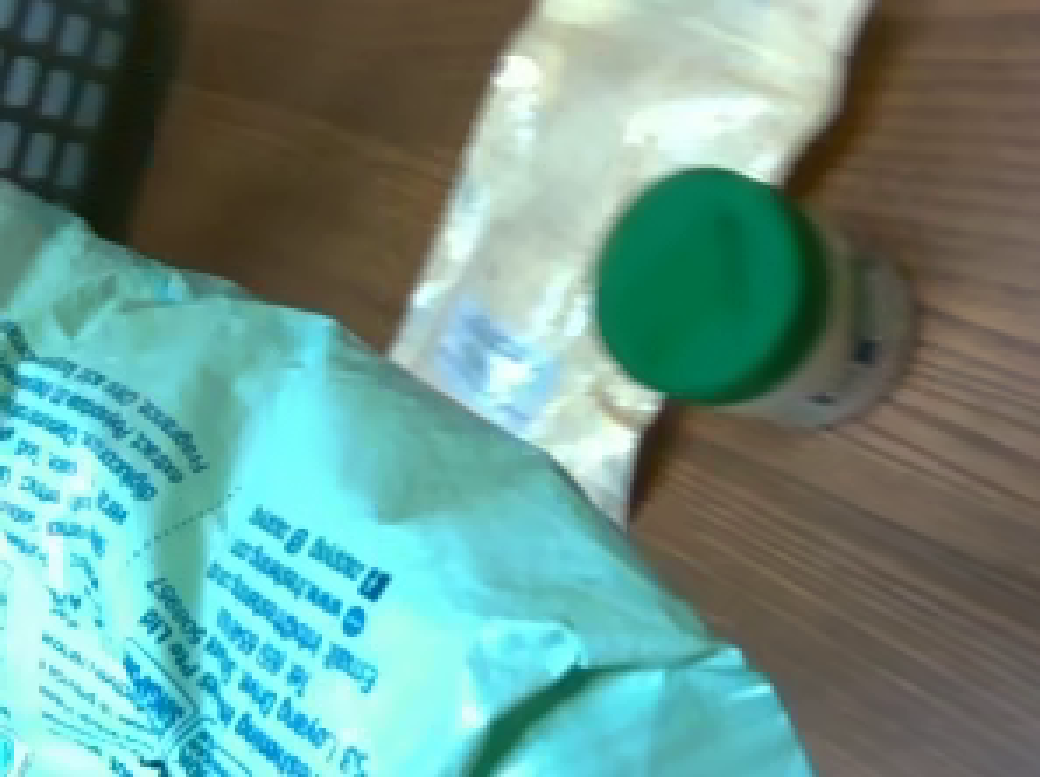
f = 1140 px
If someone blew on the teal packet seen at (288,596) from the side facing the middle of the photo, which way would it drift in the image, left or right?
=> left
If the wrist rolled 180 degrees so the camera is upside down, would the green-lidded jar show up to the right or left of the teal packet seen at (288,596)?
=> left
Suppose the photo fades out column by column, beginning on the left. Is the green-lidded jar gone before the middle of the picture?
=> no
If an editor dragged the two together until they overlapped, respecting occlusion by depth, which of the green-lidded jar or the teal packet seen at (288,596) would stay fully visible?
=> the teal packet
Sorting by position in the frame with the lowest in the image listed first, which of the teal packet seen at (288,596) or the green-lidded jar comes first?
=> the teal packet
